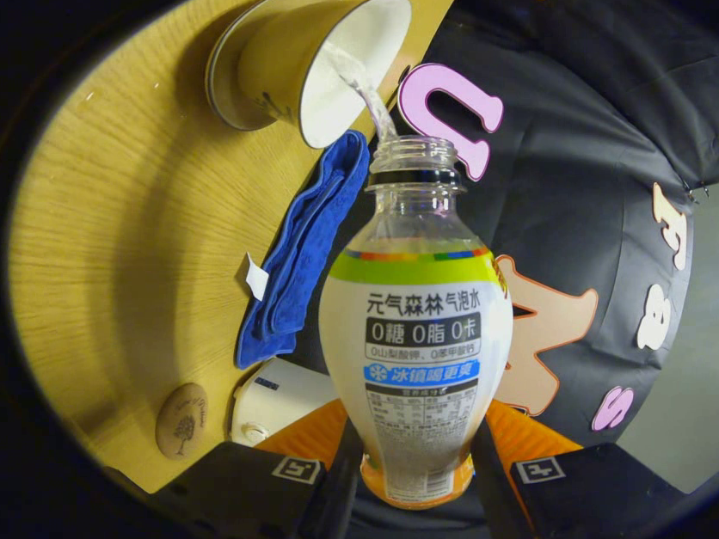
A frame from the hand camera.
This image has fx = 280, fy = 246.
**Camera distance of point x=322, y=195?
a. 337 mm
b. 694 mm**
a

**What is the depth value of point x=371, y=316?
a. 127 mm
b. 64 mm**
b

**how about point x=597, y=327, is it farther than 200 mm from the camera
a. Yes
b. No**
a

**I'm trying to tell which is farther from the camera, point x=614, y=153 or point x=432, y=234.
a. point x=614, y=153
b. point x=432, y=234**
a

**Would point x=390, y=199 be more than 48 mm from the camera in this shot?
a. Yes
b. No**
a

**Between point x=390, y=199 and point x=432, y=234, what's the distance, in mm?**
18 mm.

